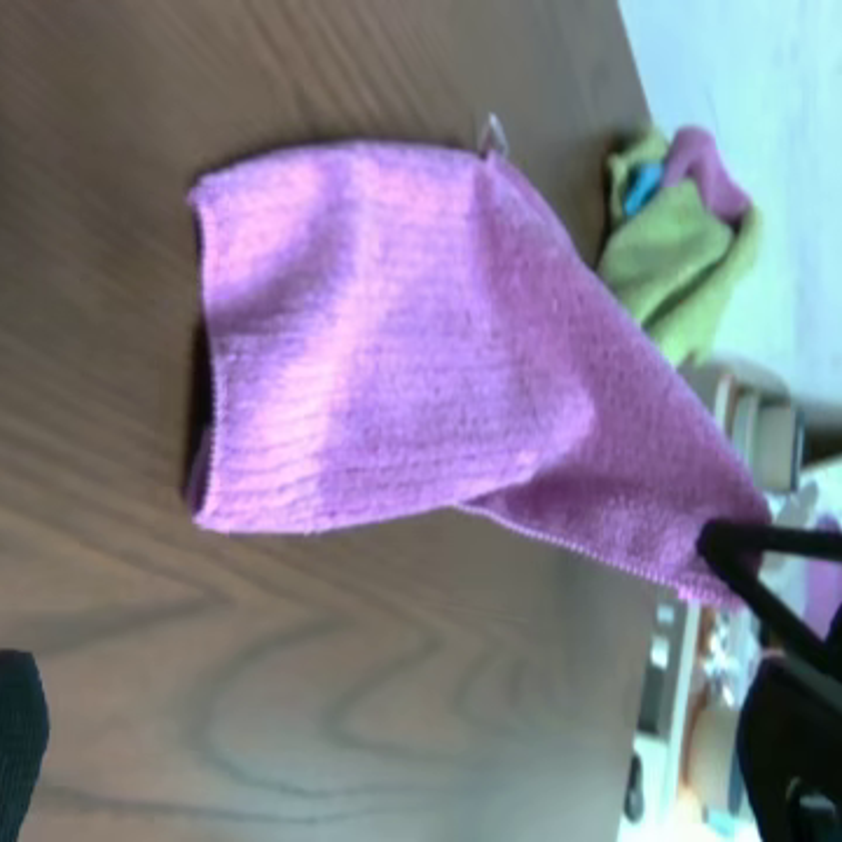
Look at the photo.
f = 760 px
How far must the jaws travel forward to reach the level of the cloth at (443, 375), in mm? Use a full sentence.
Measured along the approach axis, the fingertips are short of the cloth at (443, 375) by 219 millimetres.
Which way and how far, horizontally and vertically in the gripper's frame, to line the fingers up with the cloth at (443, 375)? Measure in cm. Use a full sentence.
The in-plane displacement from the gripper axis to the cloth at (443, 375) amounts to 2.4 centimetres right and 4.8 centimetres down.
